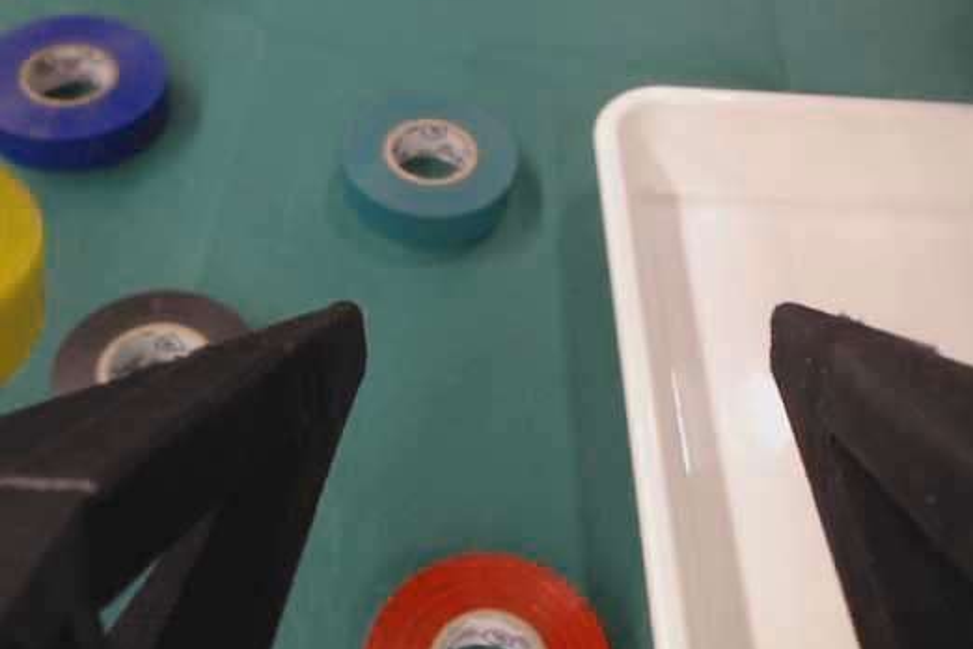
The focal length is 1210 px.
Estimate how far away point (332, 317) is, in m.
0.142
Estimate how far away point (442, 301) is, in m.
0.452
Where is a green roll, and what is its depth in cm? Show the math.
Location: (429, 161)
Edge pixels: (344, 152), (509, 189)
Size in pixels = √((509 − 344)² + (189 − 152)²) = 169 px
Real size ≈ 6.5 cm
Distance = focal length × real size ÷ size in pixels = 1210 × 6.5 ÷ 169 = 46.5 cm
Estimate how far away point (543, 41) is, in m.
0.554
